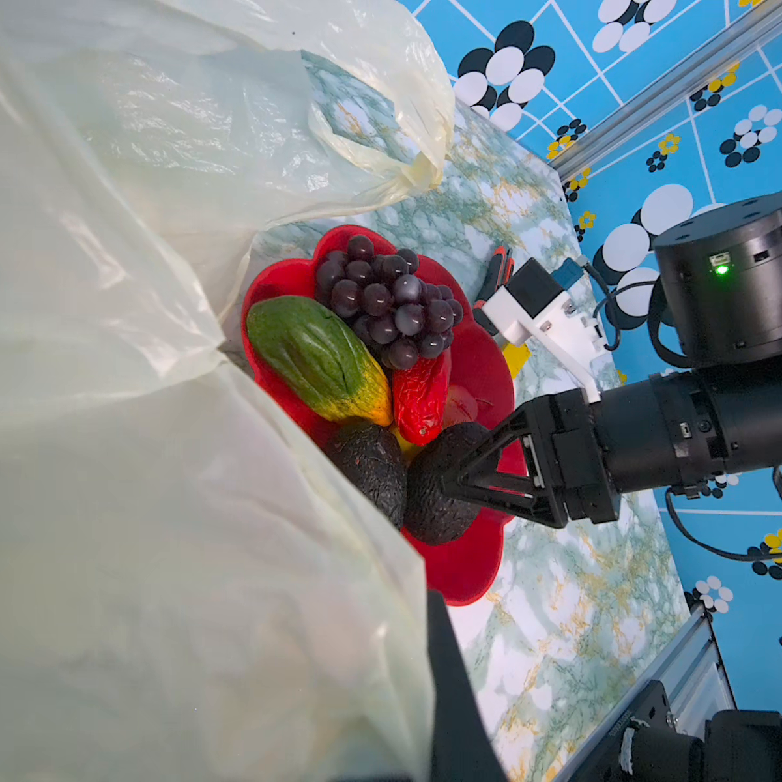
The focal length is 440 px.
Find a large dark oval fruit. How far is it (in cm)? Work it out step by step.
Location: (365, 451)
Edge pixels: (342, 428), (406, 493)
Apparent span = √((406 − 342)² + (493 − 428)²) = 91 px
Real span ≈ 5.5 cm
Distance from the camera = focal length × real span ÷ apparent span = 440 × 5.5 ÷ 91 = 26.6 cm
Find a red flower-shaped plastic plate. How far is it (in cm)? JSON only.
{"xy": [461, 565], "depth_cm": 30.0}
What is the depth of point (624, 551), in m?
0.548
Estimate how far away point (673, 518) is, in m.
0.635
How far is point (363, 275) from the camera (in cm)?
28.0
